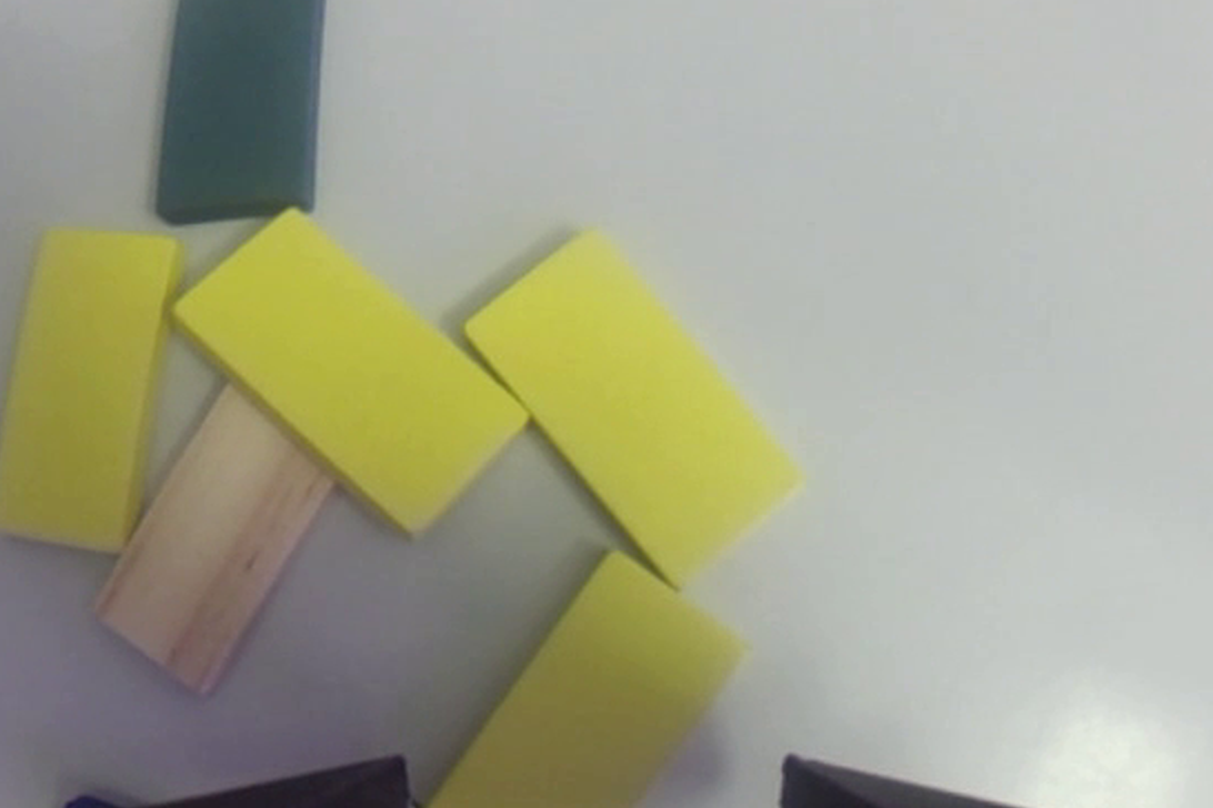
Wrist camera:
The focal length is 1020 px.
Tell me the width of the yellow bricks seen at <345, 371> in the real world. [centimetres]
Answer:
Approximately 2.1 cm
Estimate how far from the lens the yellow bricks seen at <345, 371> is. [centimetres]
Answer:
Approximately 11.8 cm
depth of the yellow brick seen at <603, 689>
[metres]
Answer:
Approximately 0.121 m
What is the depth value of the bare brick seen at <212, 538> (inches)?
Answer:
Approximately 4.7 in
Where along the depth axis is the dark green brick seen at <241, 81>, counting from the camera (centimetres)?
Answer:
Approximately 12.1 cm
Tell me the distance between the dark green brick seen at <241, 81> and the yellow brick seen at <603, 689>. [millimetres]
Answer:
Approximately 93 mm
